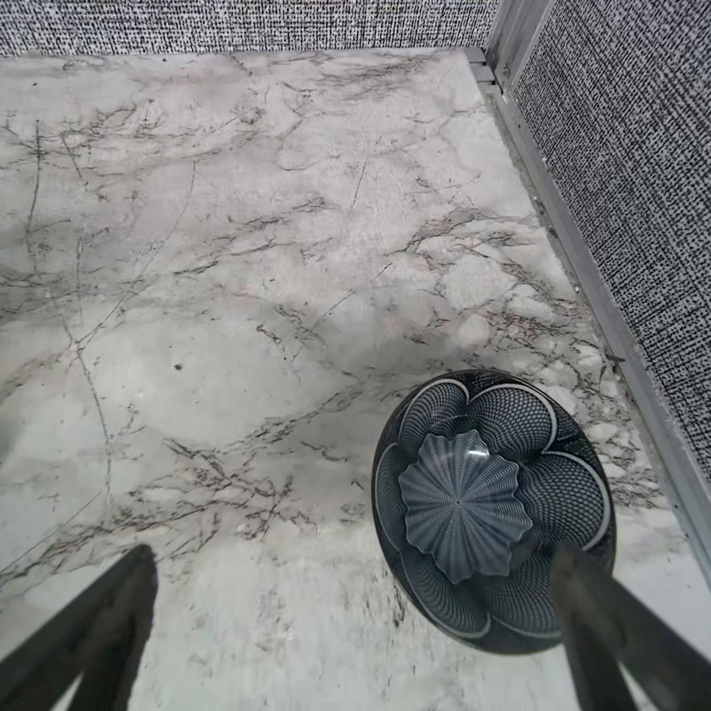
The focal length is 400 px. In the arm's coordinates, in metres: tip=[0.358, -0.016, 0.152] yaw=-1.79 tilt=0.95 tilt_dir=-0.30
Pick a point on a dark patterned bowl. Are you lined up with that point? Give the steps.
Dark patterned bowl: at (490, 480)
Going straight down, the gripper lands at: (328, 570)
Gap right in the image ≈ 0.088 m
Gap up in the image ≈ 0.042 m
Image right, in the arm's axes = (cos(yaw), sin(yaw)) = (cos(-1.79), sin(-1.79)) = (-0.217, -0.976)
Image up, in the arm's axes = (-sin(yaw), cos(yaw)) = (0.976, -0.217)
Move = gap right × image right + gap up × image up = 0.088 × (-0.217, -0.976) + 0.042 × (0.976, -0.217) = (0.022, -0.095) m
Target = tip + move = (0.358, -0.016) + (0.022, -0.095) = (0.380, -0.111) m
Distance to move = √(0.022² + (-0.095)²) = 0.098 m
Lined up (within 0.02 m)? 0.098 ≥ 0.02, so no
